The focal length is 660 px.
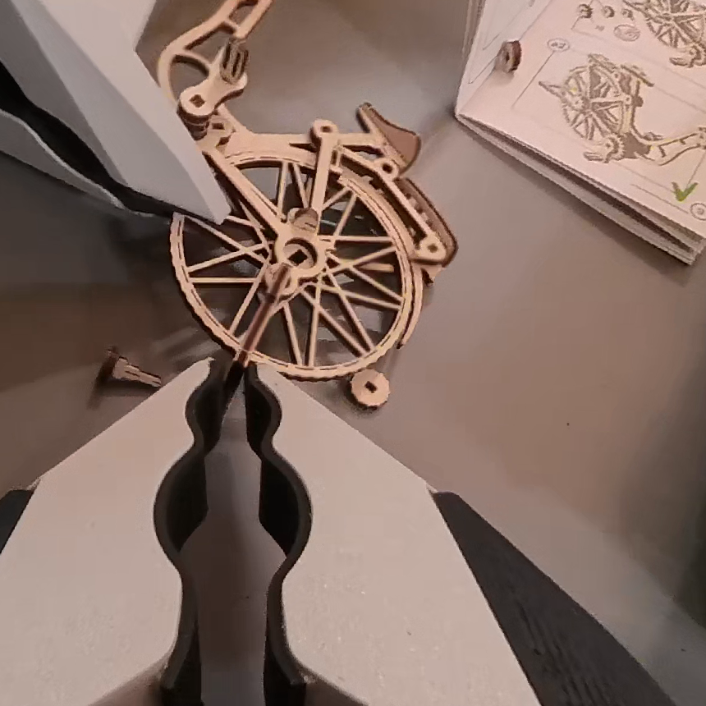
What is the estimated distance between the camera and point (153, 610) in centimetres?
7.1

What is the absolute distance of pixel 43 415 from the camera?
0.148 m

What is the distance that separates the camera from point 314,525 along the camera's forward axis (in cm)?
8.8

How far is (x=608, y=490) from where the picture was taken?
186 mm

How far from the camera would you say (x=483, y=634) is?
0.246 feet

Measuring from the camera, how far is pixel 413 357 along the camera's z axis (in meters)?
0.188

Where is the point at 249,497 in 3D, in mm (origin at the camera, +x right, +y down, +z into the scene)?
(-26, 36, 155)

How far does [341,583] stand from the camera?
79 millimetres

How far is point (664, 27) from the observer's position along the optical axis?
27.4cm

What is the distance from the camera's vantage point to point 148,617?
7.1 centimetres
